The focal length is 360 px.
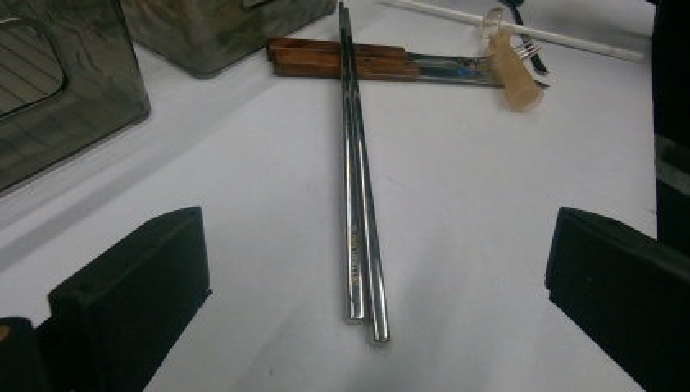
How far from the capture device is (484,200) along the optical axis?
0.187m

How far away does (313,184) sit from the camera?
6.95 inches

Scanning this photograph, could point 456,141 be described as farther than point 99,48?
Yes

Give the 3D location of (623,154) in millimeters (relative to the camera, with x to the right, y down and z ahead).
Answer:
(183, -27, 232)

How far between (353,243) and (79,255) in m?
0.107

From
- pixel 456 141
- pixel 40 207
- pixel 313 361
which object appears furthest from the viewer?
pixel 456 141

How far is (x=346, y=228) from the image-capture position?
157 millimetres

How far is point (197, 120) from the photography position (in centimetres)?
19.3

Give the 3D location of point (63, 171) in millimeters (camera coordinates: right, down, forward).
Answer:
(-128, -11, 159)

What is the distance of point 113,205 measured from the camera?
15.2cm

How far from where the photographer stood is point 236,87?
0.707ft

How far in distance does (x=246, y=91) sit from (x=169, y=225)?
161 mm

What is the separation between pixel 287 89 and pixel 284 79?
0.010 meters

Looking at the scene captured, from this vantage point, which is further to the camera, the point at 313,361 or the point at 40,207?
the point at 40,207

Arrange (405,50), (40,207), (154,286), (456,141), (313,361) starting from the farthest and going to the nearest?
(405,50) → (456,141) → (40,207) → (313,361) → (154,286)

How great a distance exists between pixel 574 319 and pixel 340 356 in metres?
0.078

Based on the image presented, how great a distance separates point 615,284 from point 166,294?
0.088m

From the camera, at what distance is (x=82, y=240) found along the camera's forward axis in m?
0.140

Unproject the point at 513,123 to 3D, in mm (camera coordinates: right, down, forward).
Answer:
(112, -48, 235)

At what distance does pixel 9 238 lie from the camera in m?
0.136

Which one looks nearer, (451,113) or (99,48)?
(99,48)

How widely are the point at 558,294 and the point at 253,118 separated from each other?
169 mm

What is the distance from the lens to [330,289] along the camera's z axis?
14.3 cm
